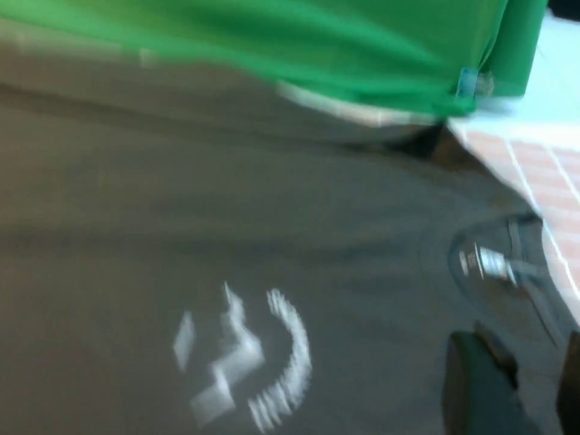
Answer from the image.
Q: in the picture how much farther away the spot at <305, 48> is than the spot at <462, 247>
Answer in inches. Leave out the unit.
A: 9.0
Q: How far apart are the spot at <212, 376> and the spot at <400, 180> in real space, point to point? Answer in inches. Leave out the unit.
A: 11.2
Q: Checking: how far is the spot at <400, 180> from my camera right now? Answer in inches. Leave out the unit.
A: 20.5
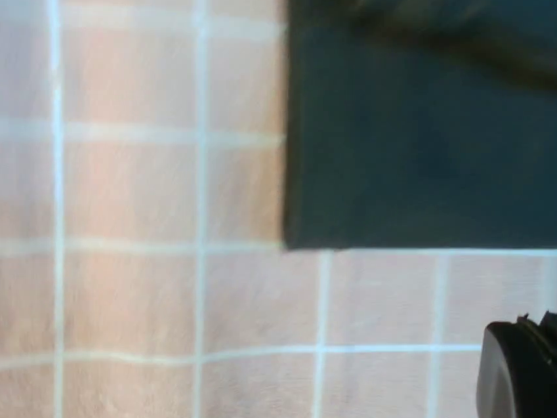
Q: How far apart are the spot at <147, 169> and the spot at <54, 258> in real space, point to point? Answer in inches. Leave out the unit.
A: 1.7
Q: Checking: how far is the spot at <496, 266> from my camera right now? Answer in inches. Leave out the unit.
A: 9.2
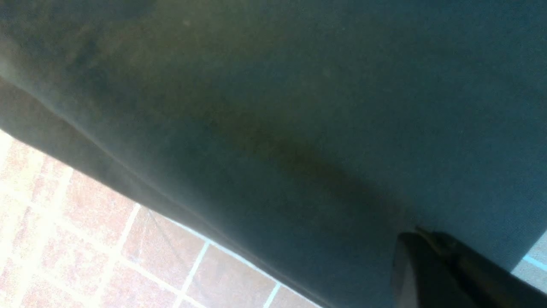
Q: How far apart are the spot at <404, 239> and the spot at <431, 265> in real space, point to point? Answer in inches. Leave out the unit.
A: 0.5
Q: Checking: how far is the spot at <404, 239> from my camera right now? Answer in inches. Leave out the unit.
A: 4.1
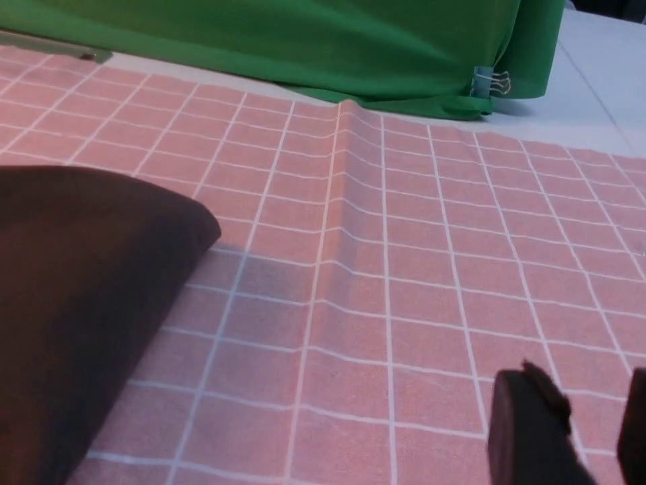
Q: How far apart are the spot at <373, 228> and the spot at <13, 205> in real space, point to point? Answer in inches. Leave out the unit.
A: 9.4
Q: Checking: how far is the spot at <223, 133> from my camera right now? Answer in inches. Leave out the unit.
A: 22.0
